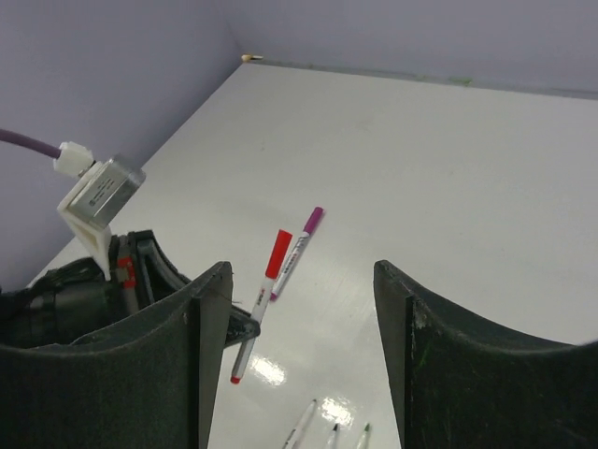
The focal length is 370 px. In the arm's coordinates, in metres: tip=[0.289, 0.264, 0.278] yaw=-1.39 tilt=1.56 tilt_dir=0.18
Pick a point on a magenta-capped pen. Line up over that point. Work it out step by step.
Magenta-capped pen: pixel (310, 226)
Going straight down, the gripper lands at: (389, 410)
Offset right in the picture: about -0.070 m
Offset up in the picture: about 0.226 m
Picture right, in the arm's axes = (cos(yaw), sin(yaw)) = (cos(-1.39), sin(-1.39)) = (0.180, -0.984)
Picture up, in the arm's axes = (-sin(yaw), cos(yaw)) = (0.984, 0.180)
Move = offset right * picture right + offset up * picture up = -0.070 * (0.180, -0.984) + 0.226 * (0.984, 0.180) = (0.210, 0.110) m
Goal = tip + move = (0.289, 0.264) + (0.210, 0.110) = (0.499, 0.374) m
Length of the move = sqrt(0.210^2 + 0.110^2) = 0.237 m
Already lined up (within 0.02 m)? 0.237 >= 0.02, so no
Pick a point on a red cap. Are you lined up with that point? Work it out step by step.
Red cap: pixel (283, 238)
Going straight down, the gripper lands at: (389, 410)
Offset right in the picture: about -0.050 m
Offset up in the picture: about 0.099 m
Picture right, in the arm's axes = (cos(yaw), sin(yaw)) = (cos(-1.39), sin(-1.39)) = (0.180, -0.984)
Picture up, in the arm's axes = (-sin(yaw), cos(yaw)) = (0.984, 0.180)
Move = offset right * picture right + offset up * picture up = -0.050 * (0.180, -0.984) + 0.099 * (0.984, 0.180) = (0.088, 0.067) m
Goal = tip + move = (0.289, 0.264) + (0.088, 0.067) = (0.377, 0.331) m
Length of the move = sqrt(0.088^2 + 0.067^2) = 0.111 m
Lined up (within 0.02 m)? 0.111 >= 0.02, so no
